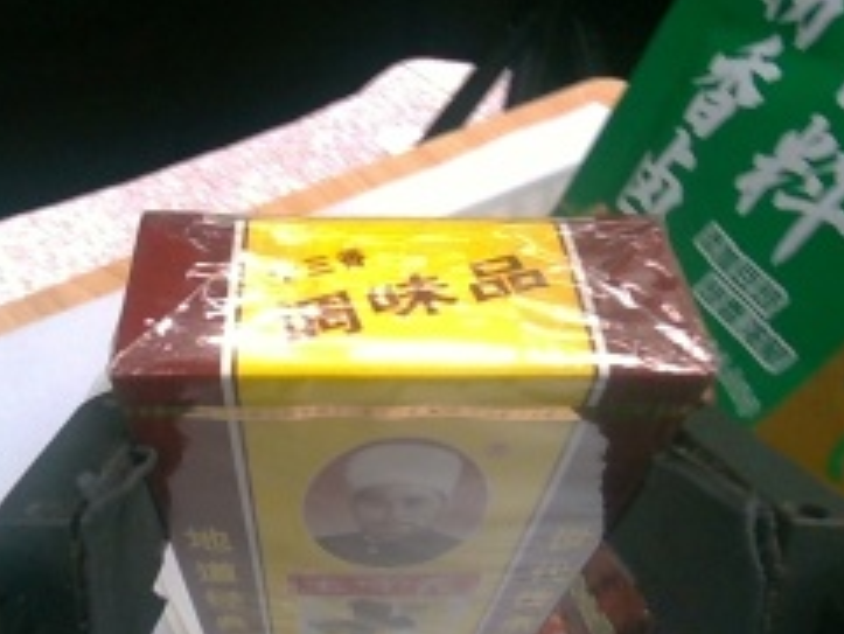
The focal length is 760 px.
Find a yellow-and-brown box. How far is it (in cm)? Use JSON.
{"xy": [407, 383], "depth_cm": 6.8}
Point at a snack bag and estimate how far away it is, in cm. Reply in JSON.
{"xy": [835, 134], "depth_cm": 15.0}
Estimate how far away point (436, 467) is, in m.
0.077
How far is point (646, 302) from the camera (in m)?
0.070
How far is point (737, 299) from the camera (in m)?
0.166
